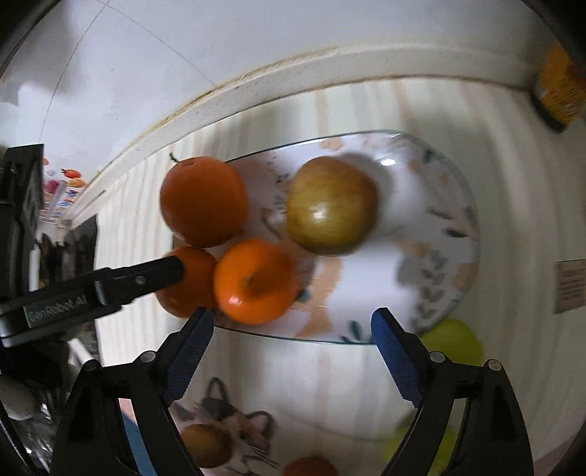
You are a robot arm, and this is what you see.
Is the yellow-brown apple narrower than 10 centimetres or not?
A. Yes
B. No

A

Moving the floral plate at <440, 234> horizontally to reach the yellow-brown apple: right or left?
A. left
B. right

A

